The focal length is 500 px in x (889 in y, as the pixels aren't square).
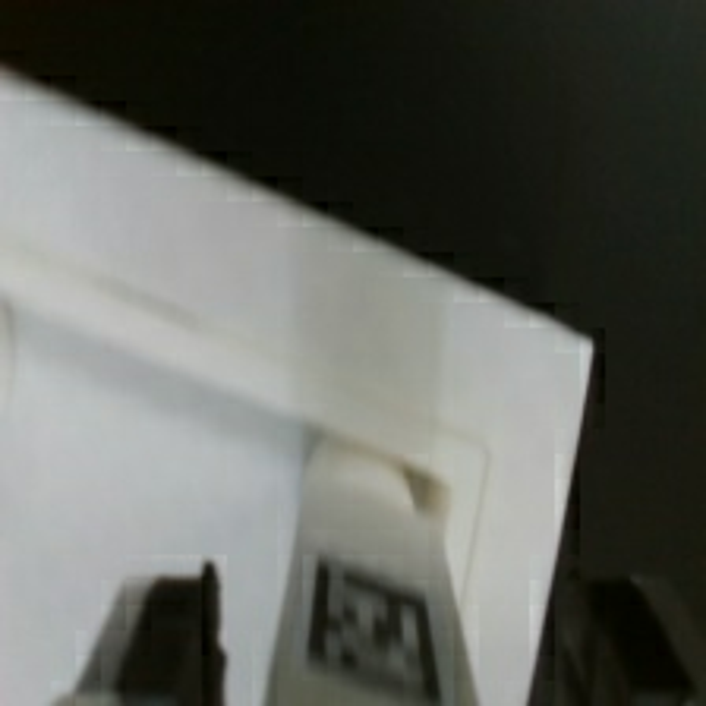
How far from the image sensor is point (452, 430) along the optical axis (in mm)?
123

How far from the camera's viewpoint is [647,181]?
139mm

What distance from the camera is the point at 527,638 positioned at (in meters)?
0.129

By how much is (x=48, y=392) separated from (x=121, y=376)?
20mm

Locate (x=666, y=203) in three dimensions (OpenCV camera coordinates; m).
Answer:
(0.086, -0.023, 0.140)

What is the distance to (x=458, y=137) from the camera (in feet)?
0.445

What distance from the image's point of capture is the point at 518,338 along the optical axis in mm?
121

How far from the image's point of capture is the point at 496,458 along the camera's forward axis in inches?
4.89

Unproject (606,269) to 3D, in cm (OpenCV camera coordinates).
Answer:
(7.0, -1.2, 14.1)

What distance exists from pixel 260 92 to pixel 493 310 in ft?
0.225

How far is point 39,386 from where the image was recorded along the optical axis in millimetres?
139

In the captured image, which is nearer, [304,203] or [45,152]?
[45,152]

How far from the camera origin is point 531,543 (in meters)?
0.127

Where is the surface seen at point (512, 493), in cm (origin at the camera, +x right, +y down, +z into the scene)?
(3.9, 2.1, 12.5)

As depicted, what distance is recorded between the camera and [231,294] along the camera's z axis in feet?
0.390

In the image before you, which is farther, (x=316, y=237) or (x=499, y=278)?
(x=499, y=278)

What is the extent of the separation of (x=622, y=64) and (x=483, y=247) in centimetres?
4.6

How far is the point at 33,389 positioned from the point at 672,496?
18.5 centimetres

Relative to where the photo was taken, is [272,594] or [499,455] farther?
[272,594]

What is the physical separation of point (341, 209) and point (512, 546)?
6.7cm

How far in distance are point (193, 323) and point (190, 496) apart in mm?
37
